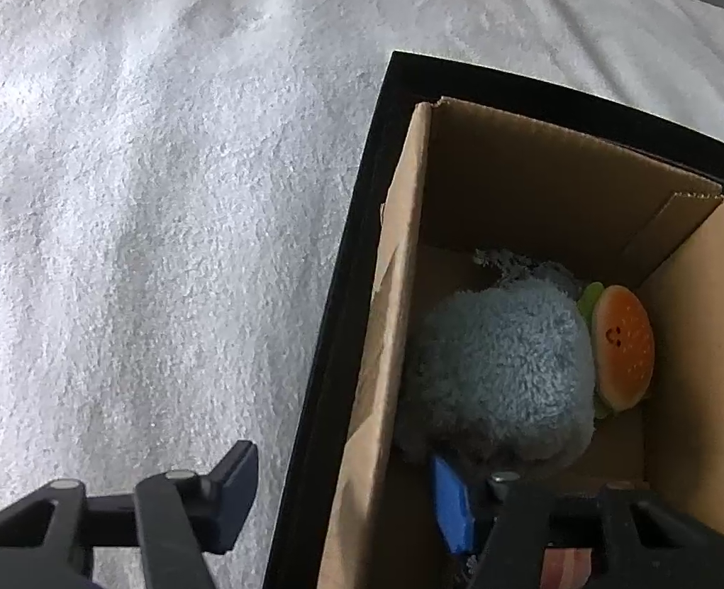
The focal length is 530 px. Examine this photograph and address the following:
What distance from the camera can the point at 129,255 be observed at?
257 mm

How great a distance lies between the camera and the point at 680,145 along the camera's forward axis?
310mm

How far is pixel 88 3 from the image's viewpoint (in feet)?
1.27

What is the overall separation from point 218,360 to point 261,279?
0.151ft

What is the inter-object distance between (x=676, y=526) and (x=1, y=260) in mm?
325

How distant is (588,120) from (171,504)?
336 millimetres

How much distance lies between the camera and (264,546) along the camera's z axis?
7.59 inches

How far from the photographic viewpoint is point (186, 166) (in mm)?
294

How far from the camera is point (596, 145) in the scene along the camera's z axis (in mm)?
183

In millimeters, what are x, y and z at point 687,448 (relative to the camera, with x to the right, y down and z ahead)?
(138, 62, 185)

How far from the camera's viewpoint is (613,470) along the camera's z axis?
0.21 metres

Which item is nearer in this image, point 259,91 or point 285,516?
point 285,516

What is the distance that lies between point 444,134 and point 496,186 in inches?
1.41

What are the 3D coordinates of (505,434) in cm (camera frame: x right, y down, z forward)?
(4.4, 4.2, 15.1)

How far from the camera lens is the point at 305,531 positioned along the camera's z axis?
18.5 cm

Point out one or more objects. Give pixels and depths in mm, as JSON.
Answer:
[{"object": "burger plush", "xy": [620, 345], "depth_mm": 202}, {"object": "box", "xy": [703, 365], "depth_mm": 188}, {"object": "tray", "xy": [348, 307], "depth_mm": 231}, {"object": "grey-blue fuzzy plush", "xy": [498, 370], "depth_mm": 155}, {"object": "white fuzzy blanket", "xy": [64, 207], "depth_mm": 275}]

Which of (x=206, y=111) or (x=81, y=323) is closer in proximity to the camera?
(x=81, y=323)

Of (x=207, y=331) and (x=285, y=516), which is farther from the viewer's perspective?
(x=207, y=331)
